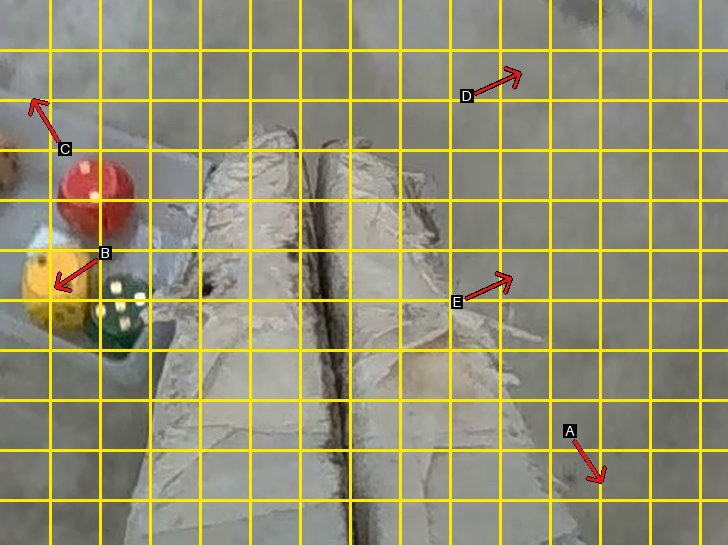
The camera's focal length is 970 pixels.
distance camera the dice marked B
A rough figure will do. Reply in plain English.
From the viewpoint of this photo, the dice marked B is 28 inches away.
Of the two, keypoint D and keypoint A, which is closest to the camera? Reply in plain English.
Of keypoint D and keypoint A, the one in front from the camera's view is keypoint A.
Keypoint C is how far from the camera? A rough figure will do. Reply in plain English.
The distance between the lens and keypoint C is 34 inches.
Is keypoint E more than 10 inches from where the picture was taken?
Yes.
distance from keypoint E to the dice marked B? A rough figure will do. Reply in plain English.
In the real scene, keypoint E and the dice marked B are separated by 14 inches, point to point.
